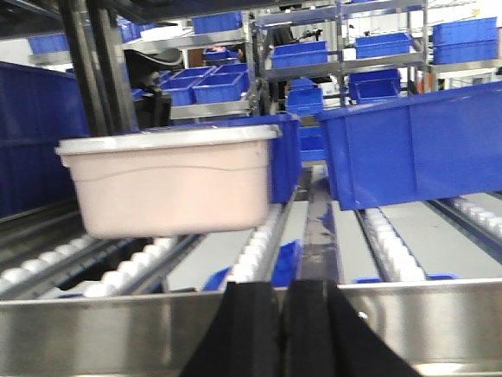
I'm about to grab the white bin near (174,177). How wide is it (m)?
0.147
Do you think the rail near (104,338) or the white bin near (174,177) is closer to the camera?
rail
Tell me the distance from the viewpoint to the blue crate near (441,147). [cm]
66.7
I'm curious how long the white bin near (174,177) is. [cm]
26.6
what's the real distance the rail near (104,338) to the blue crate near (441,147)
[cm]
54.0
